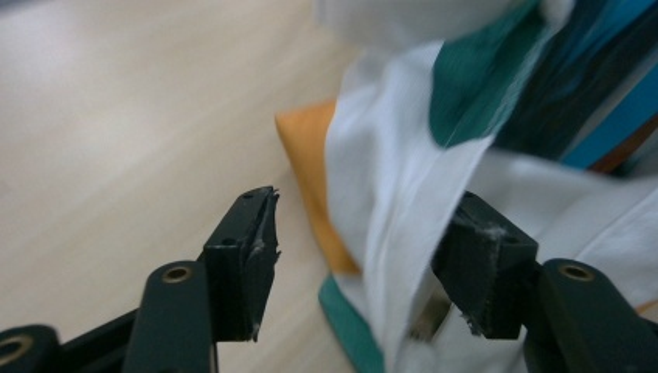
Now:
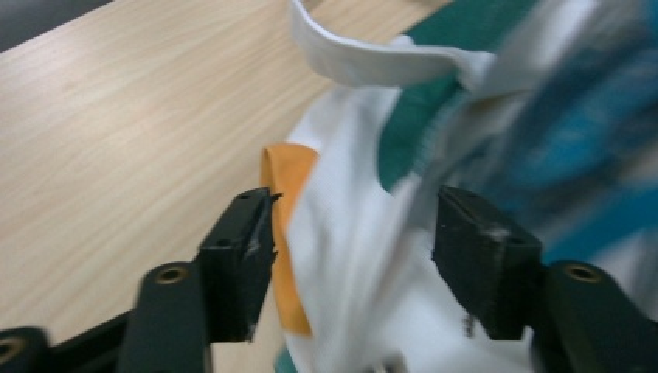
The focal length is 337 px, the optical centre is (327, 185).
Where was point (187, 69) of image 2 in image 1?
[210, 17]
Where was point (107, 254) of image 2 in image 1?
[124, 160]
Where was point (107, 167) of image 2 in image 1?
[128, 90]
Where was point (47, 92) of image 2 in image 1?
[73, 30]
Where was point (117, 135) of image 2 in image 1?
[139, 66]
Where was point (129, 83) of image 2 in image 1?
[153, 25]
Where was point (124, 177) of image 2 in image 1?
[145, 99]
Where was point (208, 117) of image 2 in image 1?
[229, 54]
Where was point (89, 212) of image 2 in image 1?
[108, 126]
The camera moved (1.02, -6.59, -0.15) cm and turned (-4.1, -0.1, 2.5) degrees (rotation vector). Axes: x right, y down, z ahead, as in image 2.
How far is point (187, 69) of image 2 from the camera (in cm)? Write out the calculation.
In image 1: (210, 17)
Lens distortion: small
Corrected for the turn = (210, 17) rotated by (4.1, 0.1, -2.5) degrees = (198, -9)
Shift in y = -9 - 69 = -78 px
Pixels from centre = -9 - 185 = -194 px
Depth = (focal length * move down - pixels from centre * move ahead) / shift = (337 * (-6.59) - (-194) * (-0.15)) / (-78) = (-2220.83 - 29.1) / (-78) = -2249.93 / (-78) = 28.8 cm
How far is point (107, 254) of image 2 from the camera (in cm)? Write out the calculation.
In image 1: (124, 160)
Lens distortion: small
Corrected for the turn = (124, 160) rotated by (4.1, 0.1, -2.5) degrees = (122, 145)
Shift in y = 145 - 254 = -109 px
Pixels from centre = 145 - 185 = -40 px
Depth = (focal length * move down - pixels from centre * move ahead) / shift = (337 * (-6.59) - (-40) * (-0.15)) / (-109) = (-2220.83 - 6) / (-109) = -2226.83 / (-109) = 20.4 cm
